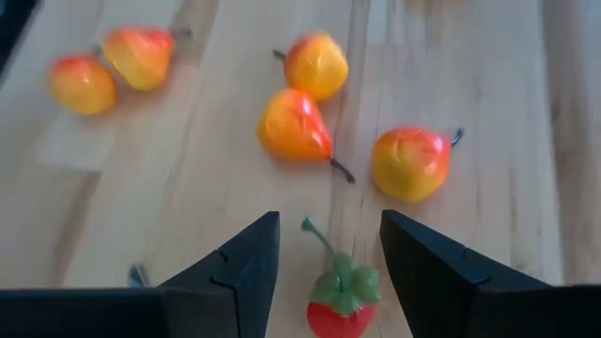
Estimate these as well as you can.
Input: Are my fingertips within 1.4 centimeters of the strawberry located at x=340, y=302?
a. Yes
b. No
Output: b
